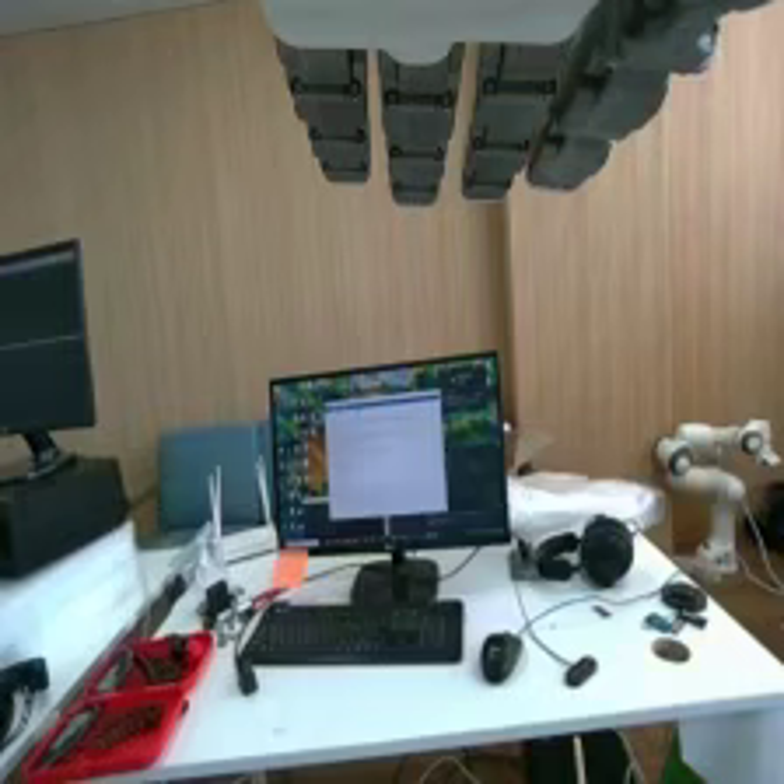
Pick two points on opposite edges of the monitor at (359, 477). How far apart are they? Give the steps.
Actual size ≈ 53.2 cm
Opposite edges: (274, 483), (501, 469)
Apparent size = sqrt((501 - 274)^2 + (483 - 469)^2) = 227 px
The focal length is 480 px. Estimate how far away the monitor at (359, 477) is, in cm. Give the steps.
Depth = focal length * actual size / apparent size = 480 * 53.2 / 227 = 112.5 cm
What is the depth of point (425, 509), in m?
1.087
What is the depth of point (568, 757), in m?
0.953
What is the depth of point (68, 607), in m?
1.084
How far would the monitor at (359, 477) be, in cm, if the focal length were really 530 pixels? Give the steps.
Depth = focal length * actual size / apparent size = 530 * 53.2 / 227 = 124.2 cm
